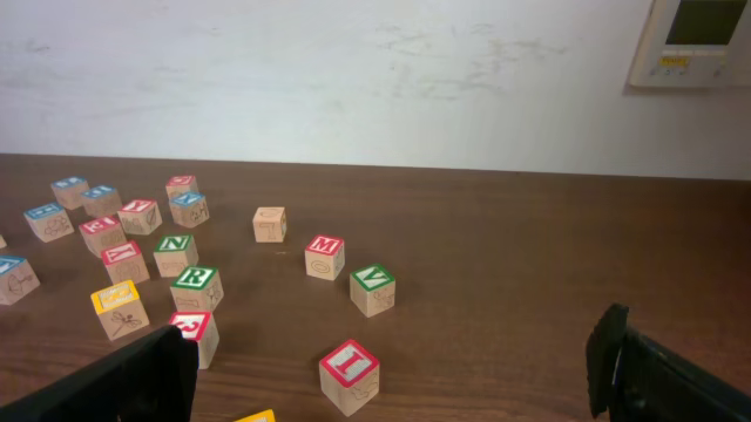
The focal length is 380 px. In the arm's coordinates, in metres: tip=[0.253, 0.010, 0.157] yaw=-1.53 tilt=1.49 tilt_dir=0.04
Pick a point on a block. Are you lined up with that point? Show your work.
Block: at (350, 367)
Spot straight below the gripper: below the picture
Offset right in the picture ≈ -0.015 m
Offset up in the picture ≈ 0.105 m
Picture right, in the arm's axes = (cos(yaw), sin(yaw)) = (cos(-1.53), sin(-1.53)) = (0.041, -0.999)
Picture up, in the arm's axes = (-sin(yaw), cos(yaw)) = (0.999, 0.041)
Move = offset right * picture right + offset up * picture up = -0.015 * (0.041, -0.999) + 0.105 * (0.999, 0.041) = (0.104, 0.019) m
New position = tip + move = (0.253, 0.010) + (0.104, 0.019) = (0.357, 0.029) m
Length of the move = sqrt(0.104^2 + 0.019^2) = 0.106 m
Lined up (within 0.02 m)? 0.106 >= 0.02, so no
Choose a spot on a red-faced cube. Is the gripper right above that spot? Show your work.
Red-faced cube: at (139, 215)
Spot straight below the gripper: below the picture
Offset right in the picture ≈ -0.265 m
Offset up in the picture ≈ 0.303 m
Picture right, in the arm's axes = (cos(yaw), sin(yaw)) = (cos(-1.53), sin(-1.53)) = (0.041, -0.999)
Picture up, in the arm's axes = (-sin(yaw), cos(yaw)) = (0.999, 0.041)
Move = offset right * picture right + offset up * picture up = -0.265 * (0.041, -0.999) + 0.303 * (0.999, 0.041) = (0.292, 0.277) m
New position = tip + move = (0.253, 0.010) + (0.292, 0.277) = (0.545, 0.287) m
Length of the move = sqrt(0.292^2 + 0.277^2) = 0.402 m
Lined up (within 0.02 m)? 0.402 >= 0.02, so no
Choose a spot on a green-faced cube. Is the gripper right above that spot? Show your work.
Green-faced cube: at (371, 280)
Spot straight below the gripper: below the picture
Offset right in the picture ≈ -0.001 m
Offset up in the picture ≈ 0.194 m
Picture right, in the arm's axes = (cos(yaw), sin(yaw)) = (cos(-1.53), sin(-1.53)) = (0.041, -0.999)
Picture up, in the arm's axes = (-sin(yaw), cos(yaw)) = (0.999, 0.041)
Move = offset right * picture right + offset up * picture up = -0.001 * (0.041, -0.999) + 0.194 * (0.999, 0.041) = (0.194, 0.009) m
New position = tip + move = (0.253, 0.010) + (0.194, 0.009) = (0.447, 0.019) m
Length of the move = sqrt(0.194^2 + 0.009^2) = 0.194 m
Lined up (within 0.02 m)? 0.194 >= 0.02, so no
